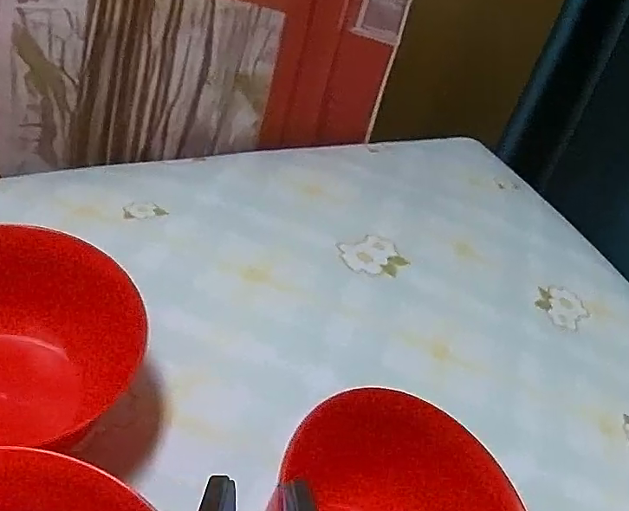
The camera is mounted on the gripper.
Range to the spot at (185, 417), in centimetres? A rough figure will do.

28 centimetres.

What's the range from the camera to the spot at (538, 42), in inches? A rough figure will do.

26 inches.

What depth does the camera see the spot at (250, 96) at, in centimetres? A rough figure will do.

49 centimetres.

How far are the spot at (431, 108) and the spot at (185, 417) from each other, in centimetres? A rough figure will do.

43 centimetres.

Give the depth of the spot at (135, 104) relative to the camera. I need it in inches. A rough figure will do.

18 inches.

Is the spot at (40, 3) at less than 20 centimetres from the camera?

No.

